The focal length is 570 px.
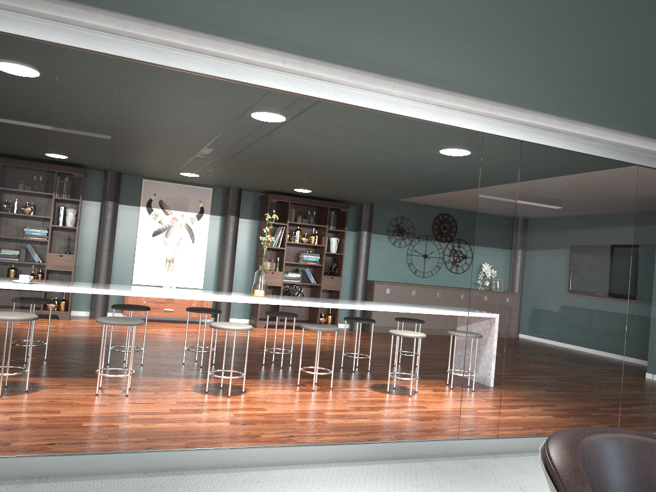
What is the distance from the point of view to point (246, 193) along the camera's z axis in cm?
876

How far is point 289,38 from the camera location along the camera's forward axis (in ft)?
8.46

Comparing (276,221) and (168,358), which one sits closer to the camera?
(168,358)

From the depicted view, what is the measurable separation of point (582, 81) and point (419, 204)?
23.5 feet

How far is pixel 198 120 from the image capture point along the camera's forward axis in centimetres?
433

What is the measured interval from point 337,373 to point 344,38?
3581 millimetres

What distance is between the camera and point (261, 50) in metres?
2.73

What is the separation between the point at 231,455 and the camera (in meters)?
2.76

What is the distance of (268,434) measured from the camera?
3.35m

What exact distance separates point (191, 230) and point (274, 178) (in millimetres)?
1987

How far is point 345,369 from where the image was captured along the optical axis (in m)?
5.66

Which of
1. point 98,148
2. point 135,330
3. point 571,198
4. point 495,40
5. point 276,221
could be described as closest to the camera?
point 495,40

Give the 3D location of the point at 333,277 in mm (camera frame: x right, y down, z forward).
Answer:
(84, 489, 8767)

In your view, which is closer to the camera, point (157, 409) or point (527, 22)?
point (527, 22)

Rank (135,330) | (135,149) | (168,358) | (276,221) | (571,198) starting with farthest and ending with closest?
(276,221) > (135,149) > (168,358) > (135,330) > (571,198)

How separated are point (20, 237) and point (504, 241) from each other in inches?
101

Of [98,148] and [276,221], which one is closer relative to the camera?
[98,148]

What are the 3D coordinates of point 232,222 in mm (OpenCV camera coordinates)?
(-1412, -347, 8431)

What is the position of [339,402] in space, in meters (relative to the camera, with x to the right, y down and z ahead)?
(0.08, 1.18, 4.27)

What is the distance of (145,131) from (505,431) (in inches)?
147

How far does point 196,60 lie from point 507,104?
5.78 ft

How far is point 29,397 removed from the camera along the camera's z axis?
96.6 inches

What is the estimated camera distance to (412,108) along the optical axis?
3.13 metres
